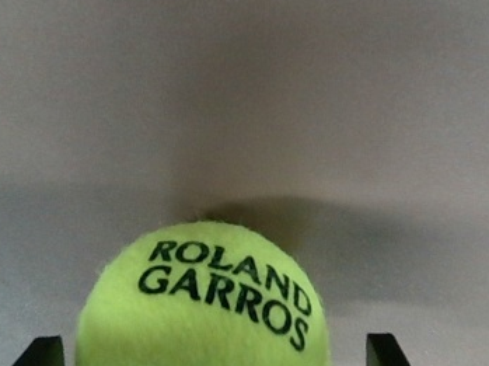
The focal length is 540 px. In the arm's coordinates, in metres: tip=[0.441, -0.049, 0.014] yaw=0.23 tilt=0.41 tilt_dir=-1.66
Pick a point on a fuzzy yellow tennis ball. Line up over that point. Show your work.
Fuzzy yellow tennis ball: at (202, 337)
Spot straight below the gripper: (225, 300)
Offset right in the image ≈ 0.005 m (measured parallel to the ground, though from here the point appears left of the landing spot)
Offset up in the image ≈ 0.039 m (measured parallel to the ground, though from here the point appears below the landing spot)
Image right, in the arm's axes = (cos(yaw), sin(yaw)) = (cos(0.23), sin(0.23)) = (0.974, 0.228)
Image up, in the arm's axes = (-sin(yaw), cos(yaw)) = (-0.228, 0.974)
Move = offset right · image right + offset up · image up = 0.005 · (0.974, 0.228) + 0.039 · (-0.228, 0.974) = (-0.004, 0.039) m
New position = tip + move = (0.441, -0.049) + (-0.004, 0.039) = (0.437, -0.010) m
Length of the move = √((-0.004)² + 0.039²) = 0.039 m
Lined up before moving (within 0.02 m)? 0.039 ≥ 0.02, so no
